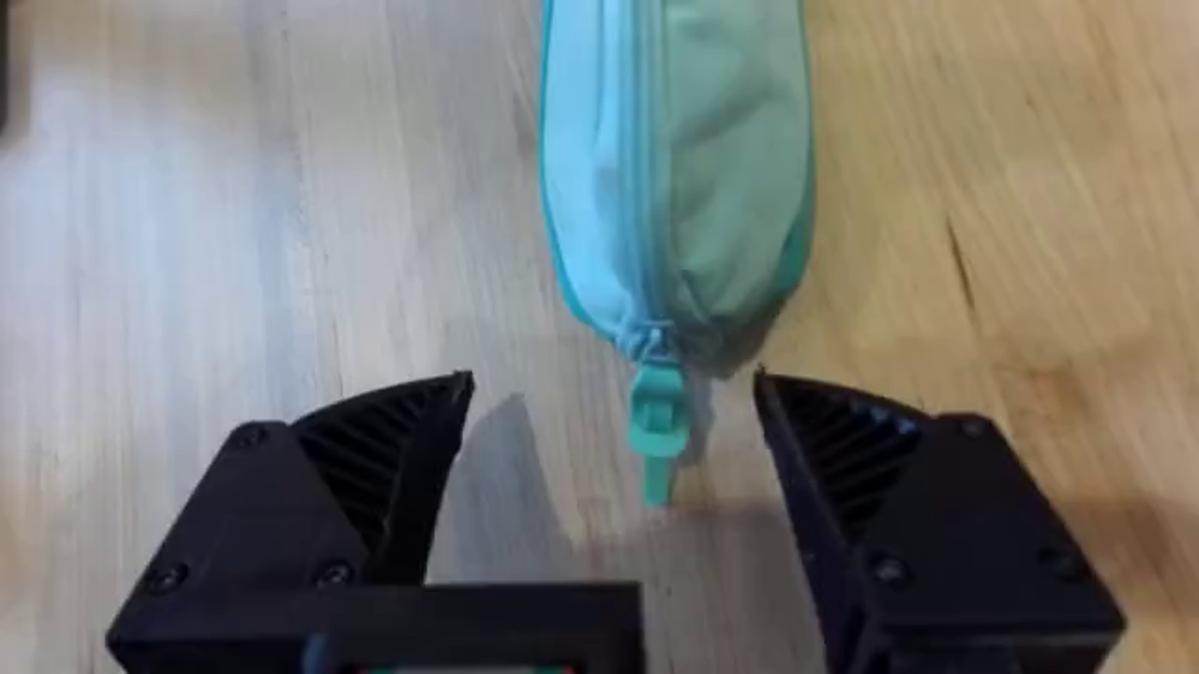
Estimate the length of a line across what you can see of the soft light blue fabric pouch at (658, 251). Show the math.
Actual span ≈ 7.9 cm
Endpoints: (553, 251), (806, 251)
Span in the image = 806 - 553 = 253 px
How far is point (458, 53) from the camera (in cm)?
27.2
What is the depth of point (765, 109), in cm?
17.8
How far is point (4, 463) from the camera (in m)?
0.286
